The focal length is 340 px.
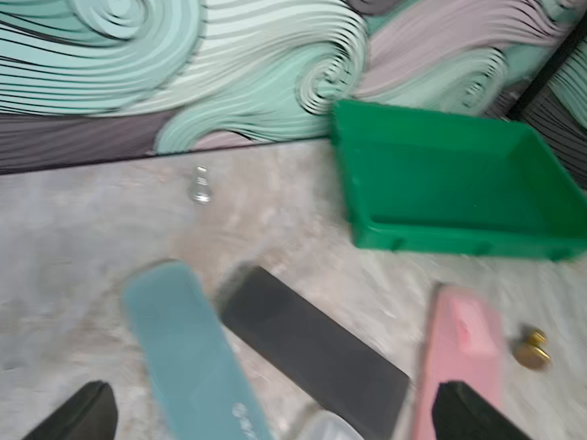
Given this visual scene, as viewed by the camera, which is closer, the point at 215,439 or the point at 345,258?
the point at 215,439

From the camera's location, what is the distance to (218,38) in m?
0.424

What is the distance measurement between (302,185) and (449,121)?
0.970 ft

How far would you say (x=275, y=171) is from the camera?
50.9 cm

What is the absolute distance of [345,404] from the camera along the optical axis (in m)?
0.328

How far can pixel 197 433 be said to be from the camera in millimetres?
298

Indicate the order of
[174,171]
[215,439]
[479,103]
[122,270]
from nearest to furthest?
[215,439] < [122,270] < [174,171] < [479,103]

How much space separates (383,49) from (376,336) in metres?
0.403

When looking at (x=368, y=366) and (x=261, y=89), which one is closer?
(x=368, y=366)

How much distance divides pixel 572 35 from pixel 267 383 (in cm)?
80.4

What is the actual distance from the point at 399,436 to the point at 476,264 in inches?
9.74

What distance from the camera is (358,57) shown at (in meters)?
0.523

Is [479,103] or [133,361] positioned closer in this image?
[133,361]

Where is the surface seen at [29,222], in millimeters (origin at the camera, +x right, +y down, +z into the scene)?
(-306, 2, 373)

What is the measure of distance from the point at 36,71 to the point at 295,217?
0.353 metres

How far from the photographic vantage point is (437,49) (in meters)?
0.570

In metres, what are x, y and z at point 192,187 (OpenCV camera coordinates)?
(-0.141, -0.043, 0.460)

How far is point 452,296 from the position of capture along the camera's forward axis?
1.446 feet

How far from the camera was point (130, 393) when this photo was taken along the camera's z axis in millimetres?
304

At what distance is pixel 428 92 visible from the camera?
63.5 centimetres

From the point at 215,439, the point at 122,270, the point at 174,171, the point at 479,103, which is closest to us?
the point at 215,439

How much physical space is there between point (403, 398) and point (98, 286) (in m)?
0.330

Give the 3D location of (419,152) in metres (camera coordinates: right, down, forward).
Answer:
(0.222, -0.113, 0.603)
